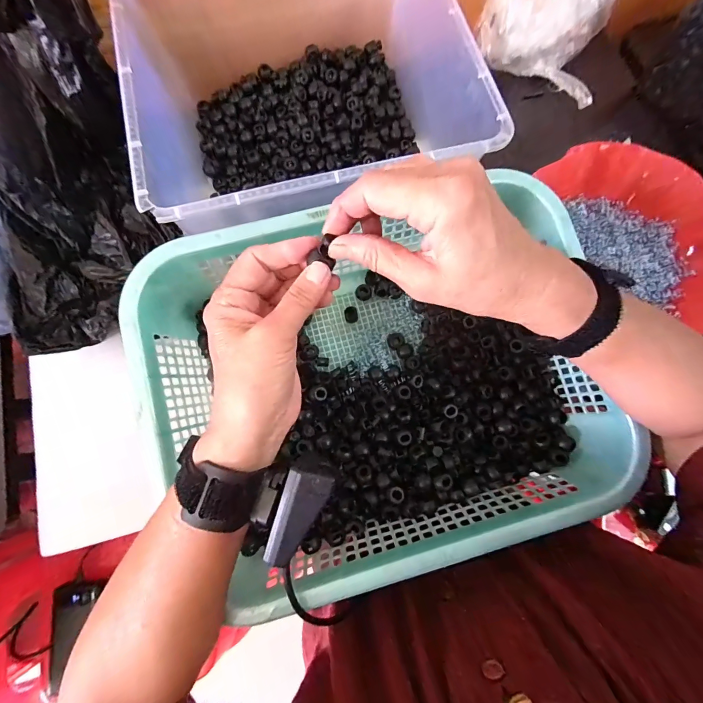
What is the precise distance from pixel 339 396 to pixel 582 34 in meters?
0.565

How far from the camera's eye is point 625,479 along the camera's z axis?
260mm

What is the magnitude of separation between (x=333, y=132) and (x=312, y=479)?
1.311ft

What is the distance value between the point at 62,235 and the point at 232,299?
0.274 meters

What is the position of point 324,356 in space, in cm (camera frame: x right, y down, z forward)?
(-2.9, 0.6, 36.4)

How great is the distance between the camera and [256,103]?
0.417 meters

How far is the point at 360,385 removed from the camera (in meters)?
0.347

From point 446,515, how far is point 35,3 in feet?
1.757

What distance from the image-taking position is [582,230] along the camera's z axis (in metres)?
0.399

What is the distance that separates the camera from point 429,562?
0.251 meters

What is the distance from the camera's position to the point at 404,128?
1.331 feet

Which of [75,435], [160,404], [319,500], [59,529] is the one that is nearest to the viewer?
[319,500]

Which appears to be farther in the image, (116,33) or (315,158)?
(315,158)

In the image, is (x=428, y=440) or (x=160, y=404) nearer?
(x=160, y=404)

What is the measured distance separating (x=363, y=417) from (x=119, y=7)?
0.427 meters

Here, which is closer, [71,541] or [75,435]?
[71,541]

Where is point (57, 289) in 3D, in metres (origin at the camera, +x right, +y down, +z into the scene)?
(-0.300, -0.063, 0.343)

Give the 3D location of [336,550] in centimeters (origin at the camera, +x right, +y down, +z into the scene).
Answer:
(-1.3, 16.8, 28.3)

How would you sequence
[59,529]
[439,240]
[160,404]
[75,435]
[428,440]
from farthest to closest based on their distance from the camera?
[75,435]
[59,529]
[428,440]
[160,404]
[439,240]

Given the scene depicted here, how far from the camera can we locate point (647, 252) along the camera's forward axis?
1.271 ft

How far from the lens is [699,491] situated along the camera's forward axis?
23.8cm

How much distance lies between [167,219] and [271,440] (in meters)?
0.182

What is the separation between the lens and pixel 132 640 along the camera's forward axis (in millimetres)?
196
